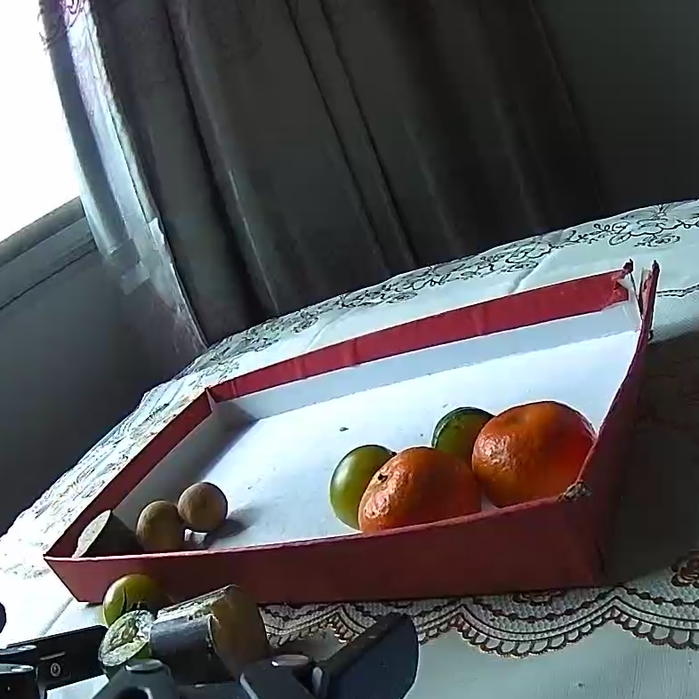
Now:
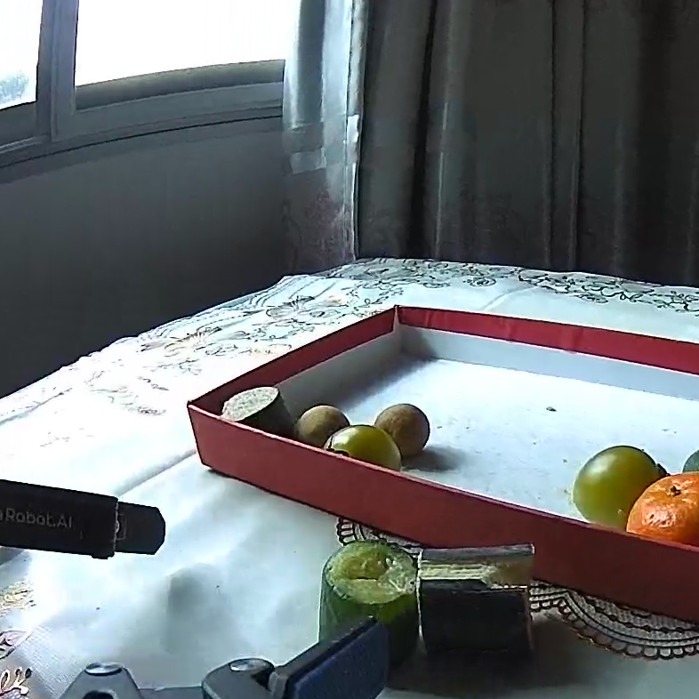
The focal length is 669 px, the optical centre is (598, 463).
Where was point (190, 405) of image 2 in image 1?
[46, 557]
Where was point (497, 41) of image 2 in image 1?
[258, 94]
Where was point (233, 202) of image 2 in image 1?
[86, 344]
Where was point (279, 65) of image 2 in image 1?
[78, 202]
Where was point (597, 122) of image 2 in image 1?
[384, 125]
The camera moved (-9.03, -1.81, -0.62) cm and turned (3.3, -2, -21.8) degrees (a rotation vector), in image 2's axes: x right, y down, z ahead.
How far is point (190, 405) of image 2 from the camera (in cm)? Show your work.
In image 1: (46, 557)
Lens distortion: too large to triangulate
Depth ≈ 28.2 cm
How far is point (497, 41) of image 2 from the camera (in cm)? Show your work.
In image 1: (258, 94)
Lens distortion: too large to triangulate
Depth ≈ 77.6 cm
